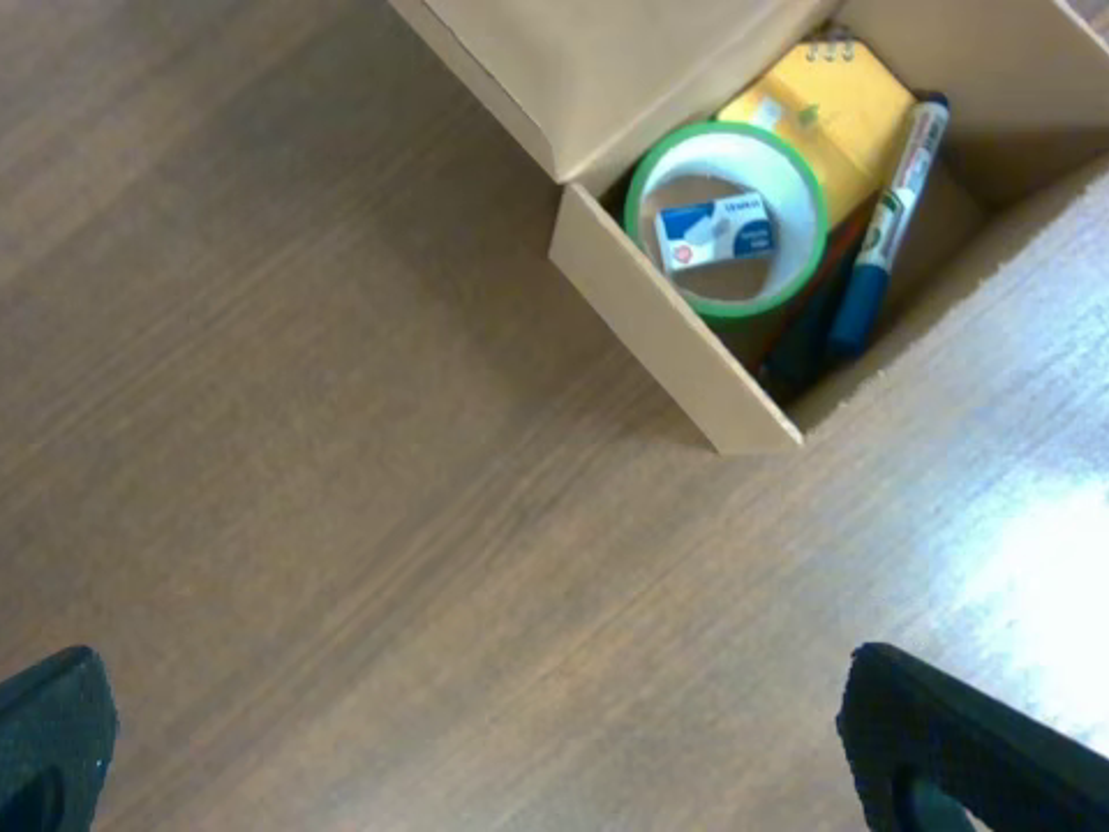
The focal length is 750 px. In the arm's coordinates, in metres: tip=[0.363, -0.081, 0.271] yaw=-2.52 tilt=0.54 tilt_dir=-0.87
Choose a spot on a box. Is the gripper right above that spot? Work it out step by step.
Box: at (594, 72)
Spot straight below the gripper: (510, 533)
Error right in the image ≈ 0.031 m
Error up in the image ≈ 0.182 m
Image right, in the arm's axes = (cos(yaw), sin(yaw)) = (cos(-2.52), sin(-2.52)) = (-0.813, -0.582)
Image up, in the arm's axes = (-sin(yaw), cos(yaw)) = (0.582, -0.813)
Move = error right × image right + error up × image up = 0.031 × (-0.813, -0.582) + 0.182 × (0.582, -0.813) = (0.081, -0.166) m
Goal = tip + move = (0.363, -0.081) + (0.081, -0.166) = (0.444, -0.247) m
Length of the move = √(0.081² + (-0.166)²) = 0.185 m
Lined up (within 0.02 m)? 0.185 ≥ 0.02, so no
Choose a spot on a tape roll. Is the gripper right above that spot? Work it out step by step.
Tape roll: at (724, 151)
Spot straight below the gripper: (510, 533)
Error right in the image ≈ 0.099 m
Error up in the image ≈ 0.183 m
Image right, in the arm's axes = (cos(yaw), sin(yaw)) = (cos(-2.52), sin(-2.52)) = (-0.813, -0.582)
Image up, in the arm's axes = (-sin(yaw), cos(yaw)) = (0.582, -0.813)
Move = error right × image right + error up × image up = 0.099 × (-0.813, -0.582) + 0.183 × (0.582, -0.813) = (0.026, -0.206) m
Goal = tip + move = (0.363, -0.081) + (0.026, -0.206) = (0.389, -0.287) m
Length of the move = √(0.026² + (-0.206)²) = 0.208 m
Lined up (within 0.02 m)? 0.208 ≥ 0.02, so no
